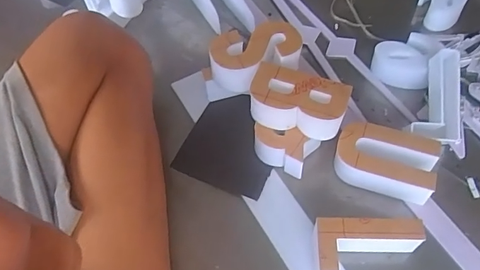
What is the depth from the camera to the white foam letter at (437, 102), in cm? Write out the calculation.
Opposite edges: (443, 48), (443, 144)
Real size across the line of sight ≈ 11.5 cm
Size in pixels = 144 − 48 = 96 px
Focal length ≈ 430 px
Depth = focal length × real size / size in pixels = 430 × 11.5 / 96 = 51.5 cm
